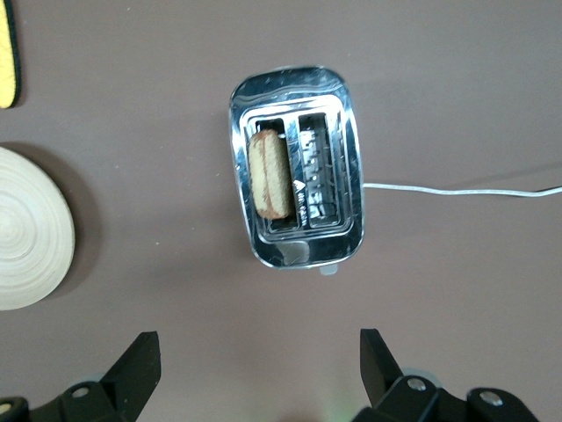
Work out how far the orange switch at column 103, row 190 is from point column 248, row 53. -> Not in the image
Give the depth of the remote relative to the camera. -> Not found
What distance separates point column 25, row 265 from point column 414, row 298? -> 728 mm
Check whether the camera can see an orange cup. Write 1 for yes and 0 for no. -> 0
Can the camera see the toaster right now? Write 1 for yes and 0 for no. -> 1
